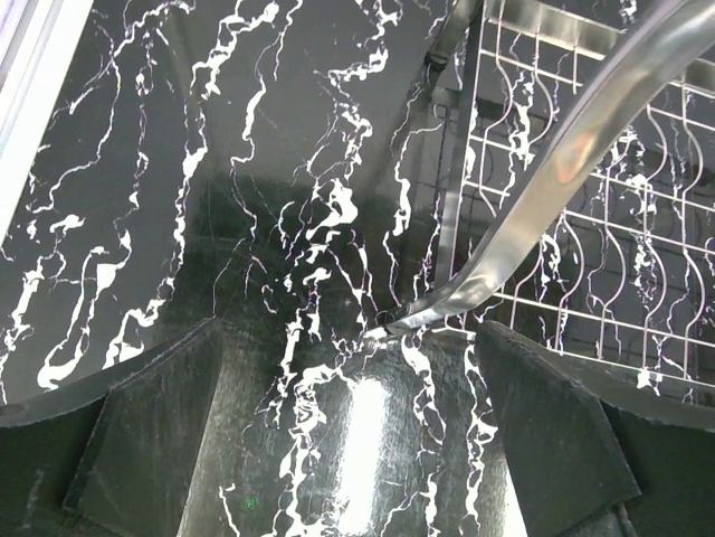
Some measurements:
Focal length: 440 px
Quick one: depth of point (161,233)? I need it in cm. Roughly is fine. That's 33 cm.
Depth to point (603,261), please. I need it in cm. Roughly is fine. I'd estimate 41 cm.
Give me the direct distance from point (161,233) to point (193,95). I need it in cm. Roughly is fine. About 12 cm apart.
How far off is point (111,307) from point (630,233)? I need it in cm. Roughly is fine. approx 46 cm
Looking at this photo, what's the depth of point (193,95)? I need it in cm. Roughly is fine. It's about 36 cm away.
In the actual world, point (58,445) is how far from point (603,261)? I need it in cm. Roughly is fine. Straight line: 44 cm.
